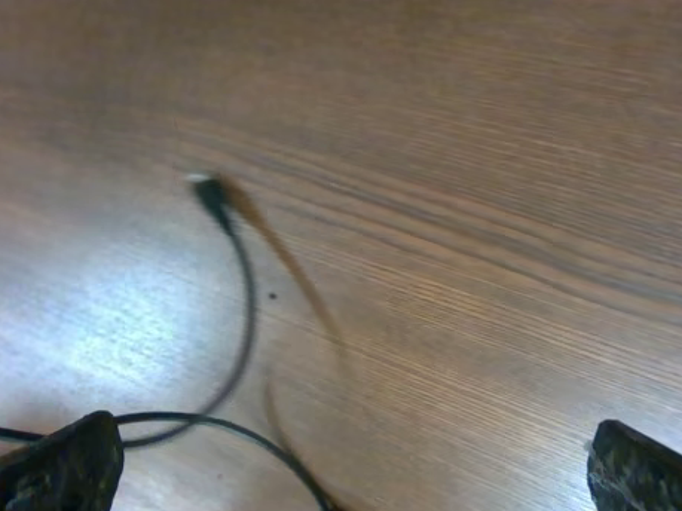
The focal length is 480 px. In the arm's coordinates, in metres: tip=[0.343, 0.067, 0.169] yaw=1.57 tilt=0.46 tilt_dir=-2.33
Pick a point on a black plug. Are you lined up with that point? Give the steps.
Black plug: pixel (208, 186)
Where the gripper would land: (473, 293)
Offset right in the picture ≈ -0.171 m
Offset up in the picture ≈ 0.060 m
Picture right, in the arm's axes = (cos(yaw), sin(yaw)) = (cos(1.57), sin(1.57)) = (0.001, 1.000)
Picture up, in the arm's axes = (-sin(yaw), cos(yaw)) = (-1.000, 0.001)
Move = offset right × picture right + offset up × picture up = -0.171 × (0.001, 1.000) + 0.060 × (-1.000, 0.001) = (-0.060, -0.171) m
New position = tip + move = (0.343, 0.067) + (-0.060, -0.171) = (0.283, -0.104) m
Length of the move = √((-0.060)² + (-0.171)²) = 0.181 m
Lined up (within 0.02 m)? 0.181 ≥ 0.02, so no
